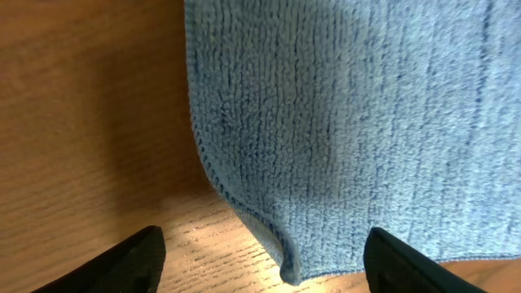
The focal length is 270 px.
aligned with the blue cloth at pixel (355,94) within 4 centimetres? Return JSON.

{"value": false}

